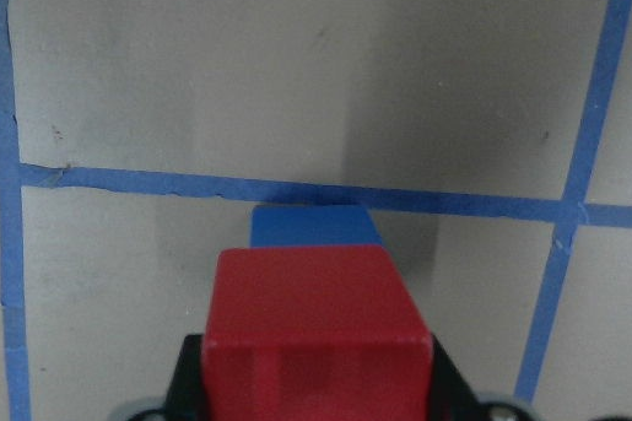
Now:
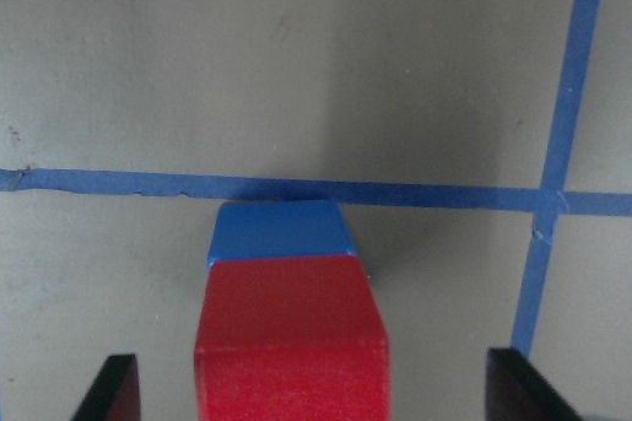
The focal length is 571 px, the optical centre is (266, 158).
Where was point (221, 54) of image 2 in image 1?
[261, 62]
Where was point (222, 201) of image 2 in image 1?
[255, 204]
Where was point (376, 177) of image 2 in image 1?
[405, 184]
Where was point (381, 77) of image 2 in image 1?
[414, 89]
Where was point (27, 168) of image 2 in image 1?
[67, 166]
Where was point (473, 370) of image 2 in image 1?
[488, 371]
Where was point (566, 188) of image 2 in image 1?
[587, 200]
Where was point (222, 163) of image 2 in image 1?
[257, 167]
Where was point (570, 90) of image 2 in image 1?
[595, 106]
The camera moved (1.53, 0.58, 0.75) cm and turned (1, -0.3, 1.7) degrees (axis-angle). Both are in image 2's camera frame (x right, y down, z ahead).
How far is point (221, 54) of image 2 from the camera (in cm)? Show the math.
In image 1: (261, 62)
Lens distortion: small
Without the rotation = (261, 62) rotated by (-1, 0.3, -1.7) degrees = (261, 72)
Shift in x = 261 - 221 = 40 px
Pixels from centre = 261 - 266 = -5 px
Depth = (focal length * move right - pixels from centre * move ahead) / shift = (571 * 1.53 - (-5) * 0.75) / 40 = (873.63 - (-3.75)) / 40 = 877.38 / 40 = 21.9 cm
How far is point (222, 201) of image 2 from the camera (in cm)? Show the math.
In image 1: (255, 204)
Lens distortion: small
Without the rotation = (255, 204) rotated by (-1, 0.3, -1.7) degrees = (259, 214)
Shift in x = 259 - 222 = 37 px
Pixels from centre = 259 - 266 = -7 px
Depth = (focal length * move right - pixels from centre * move ahead) / shift = (571 * 1.53 - (-7) * 0.75) / 37 = (873.63 - (-5.25)) / 37 = 878.88 / 37 = 23.8 cm
